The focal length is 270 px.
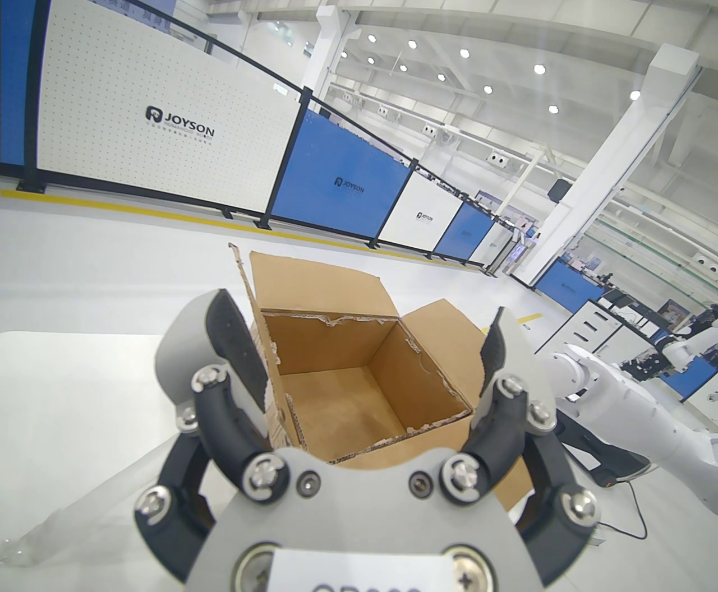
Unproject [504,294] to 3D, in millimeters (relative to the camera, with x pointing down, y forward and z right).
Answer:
(-40, 4856, 2527)

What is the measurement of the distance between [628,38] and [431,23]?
496.6 cm

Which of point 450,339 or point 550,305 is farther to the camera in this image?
point 550,305

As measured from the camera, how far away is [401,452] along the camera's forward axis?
31.6 centimetres

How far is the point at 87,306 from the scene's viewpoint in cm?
106.1

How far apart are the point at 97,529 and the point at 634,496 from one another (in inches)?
114.78

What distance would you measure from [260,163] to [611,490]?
3.521 meters

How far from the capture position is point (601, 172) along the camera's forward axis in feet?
16.395

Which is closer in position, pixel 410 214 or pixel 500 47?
pixel 410 214

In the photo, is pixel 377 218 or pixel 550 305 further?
pixel 550 305

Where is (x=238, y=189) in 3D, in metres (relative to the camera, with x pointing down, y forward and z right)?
(-0.874, 2.147, -1.031)

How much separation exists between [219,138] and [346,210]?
136.5cm

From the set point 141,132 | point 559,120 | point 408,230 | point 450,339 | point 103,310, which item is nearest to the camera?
point 450,339

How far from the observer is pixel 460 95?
318.56 inches

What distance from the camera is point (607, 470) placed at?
63.59 inches

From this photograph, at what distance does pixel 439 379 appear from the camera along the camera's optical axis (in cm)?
49.7

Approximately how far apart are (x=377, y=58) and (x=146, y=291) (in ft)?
34.289

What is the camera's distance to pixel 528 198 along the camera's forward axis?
739.1 cm

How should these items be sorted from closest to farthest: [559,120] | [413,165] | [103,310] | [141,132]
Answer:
1. [103,310]
2. [141,132]
3. [413,165]
4. [559,120]

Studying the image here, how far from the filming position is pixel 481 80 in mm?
7527

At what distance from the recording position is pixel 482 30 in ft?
21.451

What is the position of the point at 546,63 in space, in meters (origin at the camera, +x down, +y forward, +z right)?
(-5.825, 6.150, 4.495)

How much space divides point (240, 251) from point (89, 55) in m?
1.305
